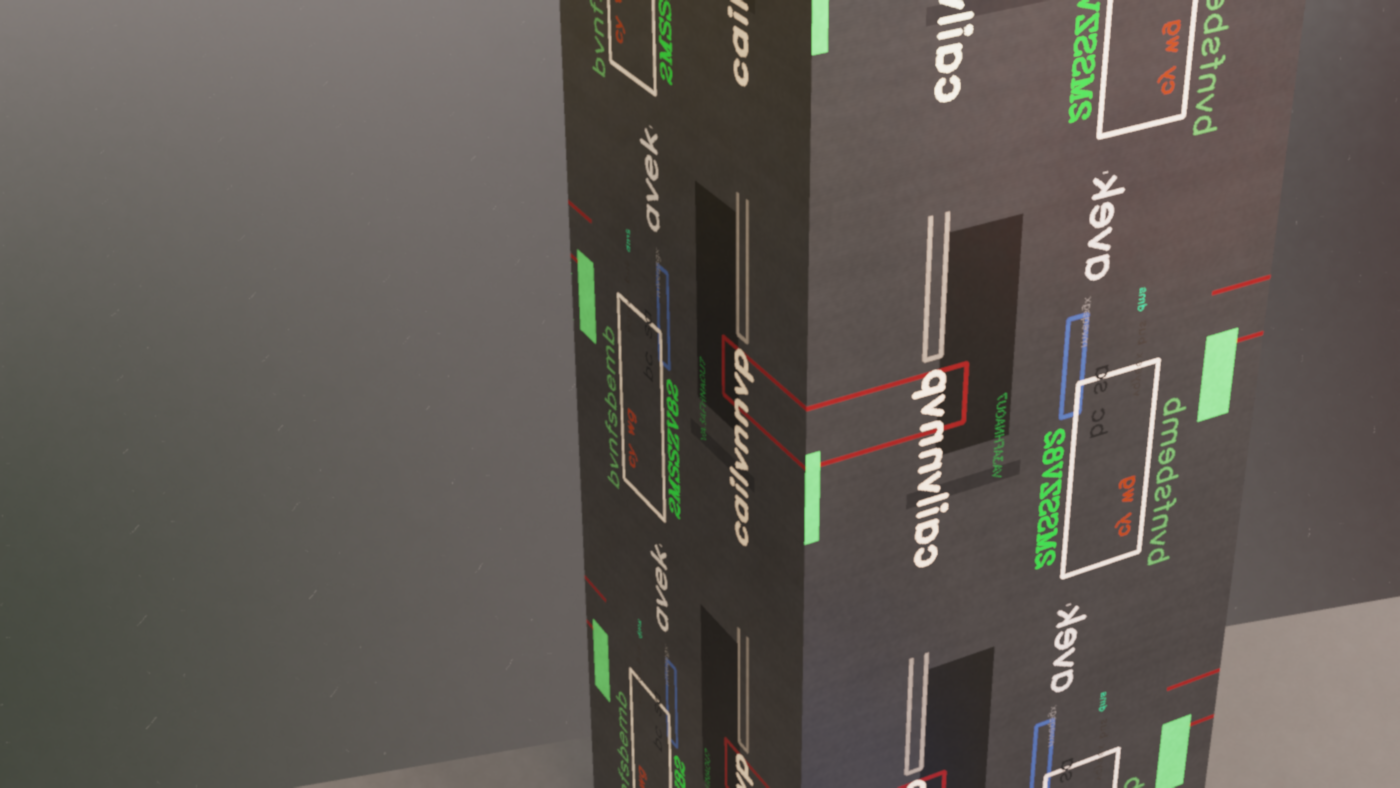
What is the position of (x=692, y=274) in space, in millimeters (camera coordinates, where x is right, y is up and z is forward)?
(-1, 16, 302)

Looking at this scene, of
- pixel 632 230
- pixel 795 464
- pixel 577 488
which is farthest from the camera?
pixel 577 488

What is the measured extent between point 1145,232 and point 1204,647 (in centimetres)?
7.6

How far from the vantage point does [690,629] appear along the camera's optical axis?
333 mm

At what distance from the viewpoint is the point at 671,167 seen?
29.9 centimetres

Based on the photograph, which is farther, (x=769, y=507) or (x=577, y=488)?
(x=577, y=488)

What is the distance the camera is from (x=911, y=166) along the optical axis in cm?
27.2

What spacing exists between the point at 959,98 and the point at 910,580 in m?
0.07

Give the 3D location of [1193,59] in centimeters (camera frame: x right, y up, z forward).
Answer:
(6.2, 4.2, 28.6)

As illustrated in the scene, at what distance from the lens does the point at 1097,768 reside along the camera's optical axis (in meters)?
0.34

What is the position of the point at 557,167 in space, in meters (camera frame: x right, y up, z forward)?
(-0.179, 0.284, 2.859)

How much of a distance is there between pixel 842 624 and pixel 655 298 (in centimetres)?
5.2

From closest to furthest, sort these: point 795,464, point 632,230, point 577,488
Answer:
point 795,464, point 632,230, point 577,488

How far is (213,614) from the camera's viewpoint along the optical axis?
203.1 cm

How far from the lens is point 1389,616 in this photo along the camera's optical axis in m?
0.45

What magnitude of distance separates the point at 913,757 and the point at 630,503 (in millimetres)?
58

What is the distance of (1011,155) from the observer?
10.98 inches

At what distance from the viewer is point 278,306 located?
8.340 feet

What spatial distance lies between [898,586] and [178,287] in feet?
7.77

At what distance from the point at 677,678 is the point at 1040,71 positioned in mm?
115

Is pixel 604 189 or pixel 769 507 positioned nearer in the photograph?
pixel 769 507

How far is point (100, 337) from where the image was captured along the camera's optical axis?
8.148 ft
